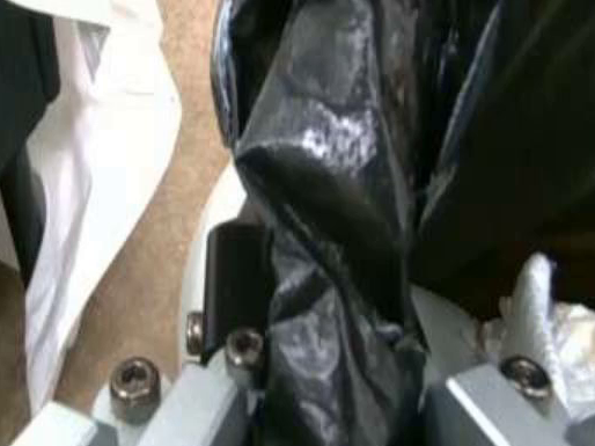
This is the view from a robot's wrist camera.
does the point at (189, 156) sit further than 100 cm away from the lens No.
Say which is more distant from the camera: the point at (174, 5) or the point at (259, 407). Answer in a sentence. Of the point at (174, 5) and the point at (259, 407), the camera is farther from the point at (174, 5).
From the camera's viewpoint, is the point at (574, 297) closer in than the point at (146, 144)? Yes.
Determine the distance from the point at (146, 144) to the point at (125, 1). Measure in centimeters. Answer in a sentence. The direct distance between the point at (146, 144) and the point at (125, 1) works out to 8.4 cm.
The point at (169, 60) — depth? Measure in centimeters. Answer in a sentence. From the lens, the point at (169, 60) is about 66.6 cm away.
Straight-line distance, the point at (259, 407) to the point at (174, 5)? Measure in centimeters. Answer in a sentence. The Euclidean distance from the point at (259, 407) to the point at (174, 5) measures 68.4 cm.
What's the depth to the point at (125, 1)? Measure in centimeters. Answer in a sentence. The camera sees the point at (125, 1) at a depth of 35.1 cm.
